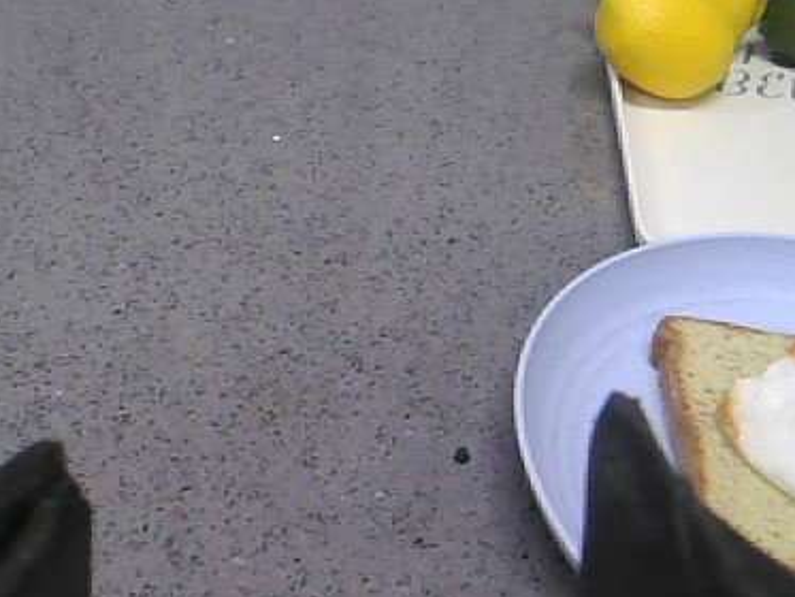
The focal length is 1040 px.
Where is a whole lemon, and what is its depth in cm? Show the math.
Location: (663, 33)
Opposite edges: (599, 4), (727, 68)
Span in the image = √((727 - 599)² + (68 - 4)²) = 143 px
True span ≈ 7.3 cm
Distance from the camera = focal length × true span / span in the image = 1040 × 7.3 / 143 = 53.1 cm
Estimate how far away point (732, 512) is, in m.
0.318
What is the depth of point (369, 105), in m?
0.545
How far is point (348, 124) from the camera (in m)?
0.528
